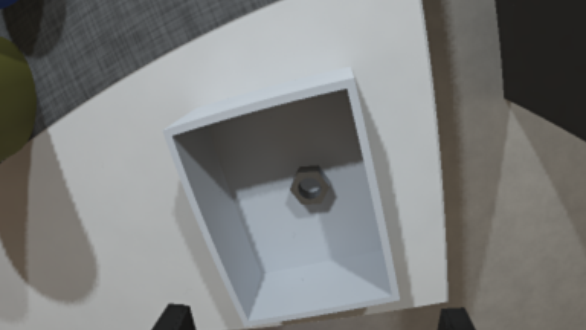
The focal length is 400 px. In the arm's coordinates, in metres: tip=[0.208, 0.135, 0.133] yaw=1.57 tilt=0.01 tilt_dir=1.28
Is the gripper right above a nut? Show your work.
Nut: at (305, 194)
Going straight down, the gripper lands at: (323, 196)
Error right in the picture: about -0.009 m
Error up in the picture: about 0.003 m
Picture right, in the arm's axes = (cos(yaw), sin(yaw)) = (cos(1.57), sin(1.57)) = (0.001, 1.000)
Picture up, in the arm's axes = (-sin(yaw), cos(yaw)) = (-1.000, 0.001)
Move = error right * picture right + error up * picture up = -0.009 * (0.001, 1.000) + 0.003 * (-1.000, 0.001) = (-0.003, -0.009) m
Target = tip + move = (0.208, 0.135) + (-0.003, -0.009) = (0.205, 0.126) m
Distance to move = sqrt((-0.003)^2 + (-0.009)^2) = 0.009 m
Lined up (within 0.02 m)? 0.009 < 0.02, so yes
